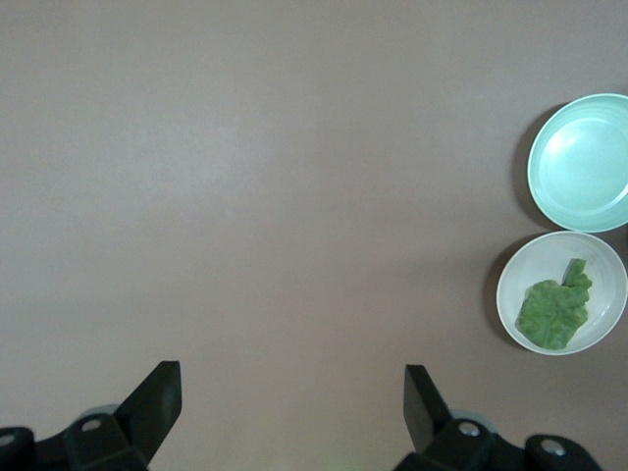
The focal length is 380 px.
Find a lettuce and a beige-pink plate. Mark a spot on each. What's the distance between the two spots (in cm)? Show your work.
Lettuce: at (553, 305), depth ≈ 59.5 cm
Beige-pink plate: at (516, 286), depth ≈ 59.4 cm
Gap across the image ≈ 6.7 cm
Depth gap = 59.5 − 59.4 = 0.1 cm
Straight-line distance = √(gap across the image² + depth gap²) = √(6.7² + 0.1²) = 6.7 cm
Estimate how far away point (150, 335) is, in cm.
63.7
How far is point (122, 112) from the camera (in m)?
0.579
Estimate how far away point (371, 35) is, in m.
0.550
